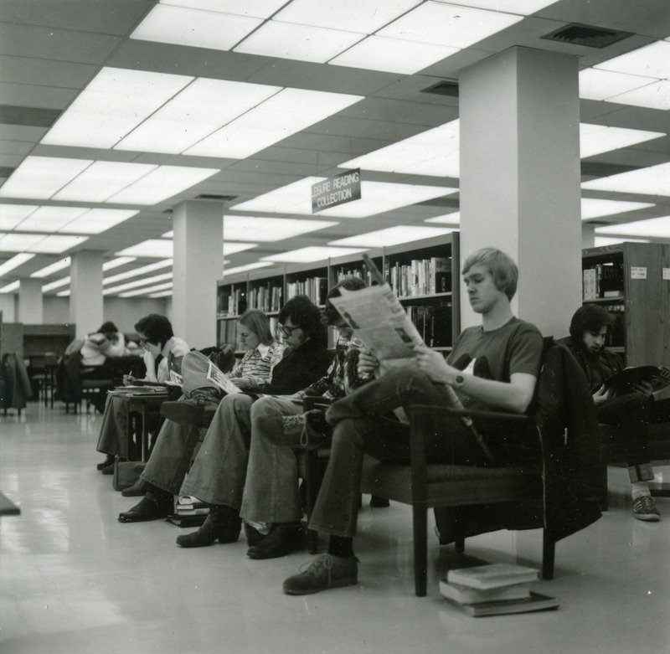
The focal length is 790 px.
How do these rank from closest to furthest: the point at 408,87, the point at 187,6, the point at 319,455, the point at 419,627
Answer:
the point at 419,627 → the point at 319,455 → the point at 187,6 → the point at 408,87

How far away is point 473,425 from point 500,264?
1.91 feet

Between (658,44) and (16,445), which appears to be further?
(16,445)

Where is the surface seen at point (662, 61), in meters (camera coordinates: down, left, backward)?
(-1.71, -2.11, -5.07)

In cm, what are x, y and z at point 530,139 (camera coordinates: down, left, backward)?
(-115, -120, -484)

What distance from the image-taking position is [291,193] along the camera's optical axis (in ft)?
30.3

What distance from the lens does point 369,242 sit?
44.1 feet

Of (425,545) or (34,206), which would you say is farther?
(34,206)

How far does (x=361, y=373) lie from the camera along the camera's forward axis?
306 cm

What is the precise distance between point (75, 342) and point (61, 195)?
8.21 feet

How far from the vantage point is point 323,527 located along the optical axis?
2535 millimetres

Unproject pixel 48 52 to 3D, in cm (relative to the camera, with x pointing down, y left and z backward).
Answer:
(-168, 175, -479)

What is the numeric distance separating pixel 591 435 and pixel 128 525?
216cm

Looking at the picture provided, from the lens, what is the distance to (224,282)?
905 centimetres

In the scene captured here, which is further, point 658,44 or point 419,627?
point 658,44

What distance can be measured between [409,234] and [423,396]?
33.9 ft

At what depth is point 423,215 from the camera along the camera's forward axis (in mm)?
10836

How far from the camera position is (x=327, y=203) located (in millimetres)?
6453

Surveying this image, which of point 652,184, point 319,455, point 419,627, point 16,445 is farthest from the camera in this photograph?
point 652,184

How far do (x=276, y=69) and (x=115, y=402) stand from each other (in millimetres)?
2419

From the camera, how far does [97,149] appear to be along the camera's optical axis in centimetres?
712

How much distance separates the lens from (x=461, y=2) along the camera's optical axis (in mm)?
4152

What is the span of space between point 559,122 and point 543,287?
3.47 feet
